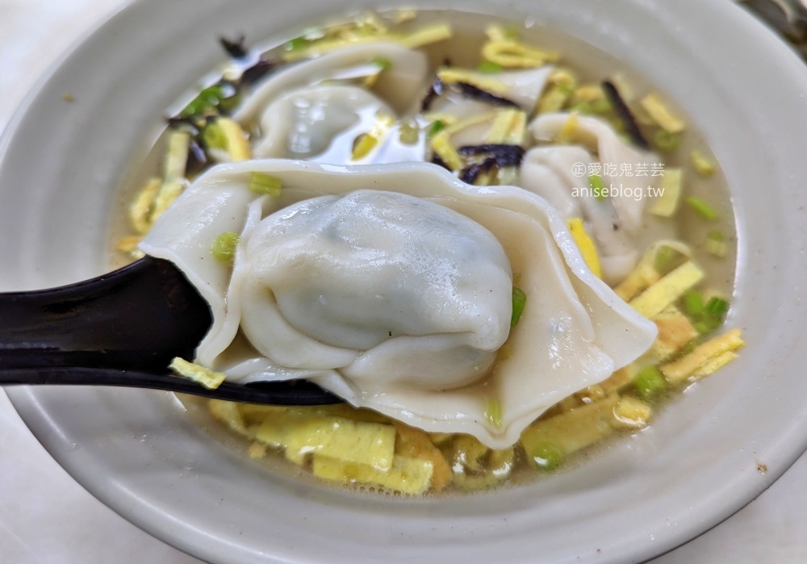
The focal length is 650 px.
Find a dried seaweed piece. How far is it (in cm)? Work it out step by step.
Pixel: (625, 115)
Endpoints: (604, 81), (646, 150)
Size in pixels = sqrt((646 - 604)**2 + (150 - 81)**2) = 81 px
Real size ~ 1.8 cm
Distance from the camera = focal length * real size / size in pixels = 650 * 1.8 / 81 = 14.4 cm
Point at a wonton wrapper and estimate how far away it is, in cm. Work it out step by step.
Pixel: (528, 237)
Endpoints: (152, 229), (645, 350)
Size in pixels = sqrt((645 - 152)**2 + (350 - 229)**2) = 508 px
Real size ~ 8.3 cm
Distance from the camera = focal length * real size / size in pixels = 650 * 8.3 / 508 = 10.6 cm
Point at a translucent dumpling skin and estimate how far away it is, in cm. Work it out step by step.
Pixel: (399, 293)
Endpoints: (148, 236), (645, 349)
Size in pixels = sqrt((645 - 148)**2 + (349 - 236)**2) = 510 px
Real size ~ 8.1 cm
Distance from the camera = focal length * real size / size in pixels = 650 * 8.1 / 510 = 10.3 cm
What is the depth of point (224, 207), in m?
0.11
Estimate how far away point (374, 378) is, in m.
0.10
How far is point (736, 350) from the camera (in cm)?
10.9
